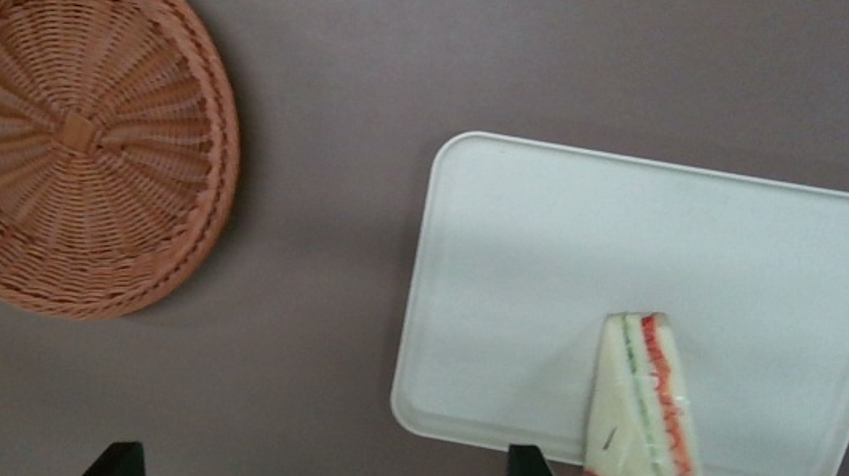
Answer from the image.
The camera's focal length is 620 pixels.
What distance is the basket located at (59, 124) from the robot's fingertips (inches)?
About 17.6 in.
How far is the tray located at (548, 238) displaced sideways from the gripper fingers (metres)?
Right: 0.152 m.
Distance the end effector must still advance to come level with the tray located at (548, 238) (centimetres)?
About 34.0 cm.
